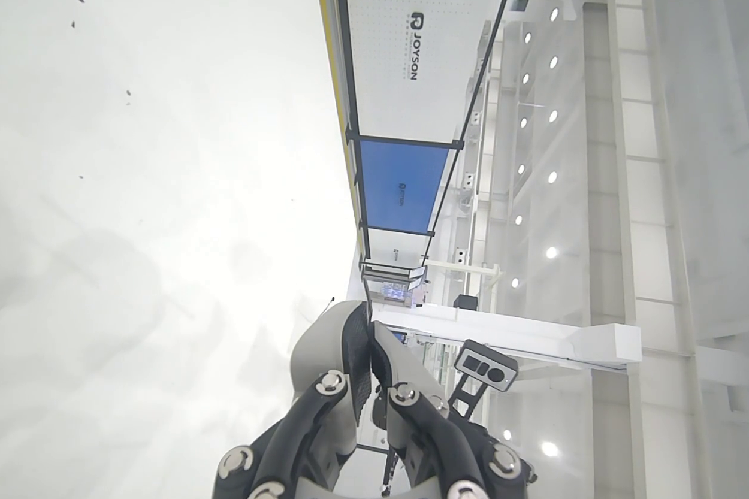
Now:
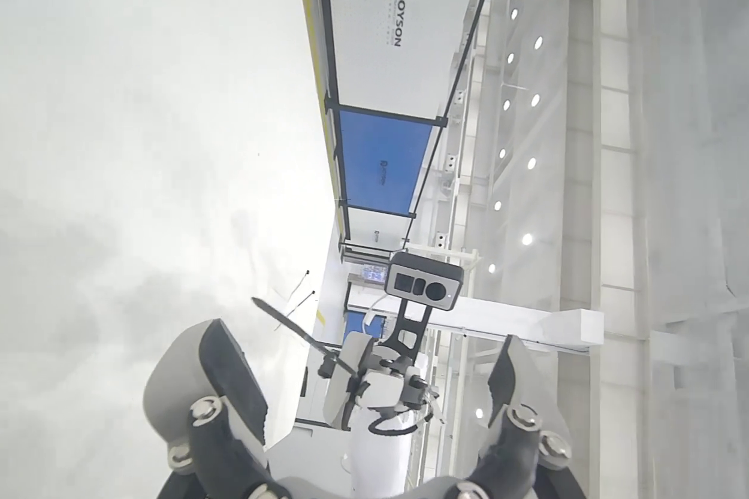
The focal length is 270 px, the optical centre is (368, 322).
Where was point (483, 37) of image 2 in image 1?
[498, 61]
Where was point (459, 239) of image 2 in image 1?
[479, 254]
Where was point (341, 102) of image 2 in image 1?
[361, 132]
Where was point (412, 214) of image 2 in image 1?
[431, 232]
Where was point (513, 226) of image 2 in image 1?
[535, 239]
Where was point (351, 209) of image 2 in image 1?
[371, 230]
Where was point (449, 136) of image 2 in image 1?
[466, 155]
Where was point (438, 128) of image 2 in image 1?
[455, 150]
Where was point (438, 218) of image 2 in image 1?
[457, 235]
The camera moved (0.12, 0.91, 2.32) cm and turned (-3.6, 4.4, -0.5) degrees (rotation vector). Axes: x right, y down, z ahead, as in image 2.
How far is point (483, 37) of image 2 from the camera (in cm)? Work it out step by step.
In image 1: (498, 61)
Lens distortion: small
With the camera's turn undone = (498, 61) rotated by (3.6, -4.4, 0.5) degrees = (483, 37)
Shift in x = 483 - 483 = 0 px, too small to triangulate
Depth ≈ 453.8 cm
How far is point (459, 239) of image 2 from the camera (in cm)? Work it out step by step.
In image 1: (479, 254)
Lens distortion: small
With the camera's turn undone = (479, 254) rotated by (3.6, -4.4, 0.5) degrees = (458, 239)
Shift in x = 458 - 459 = -1 px, too small to triangulate
Depth ≈ 508.6 cm
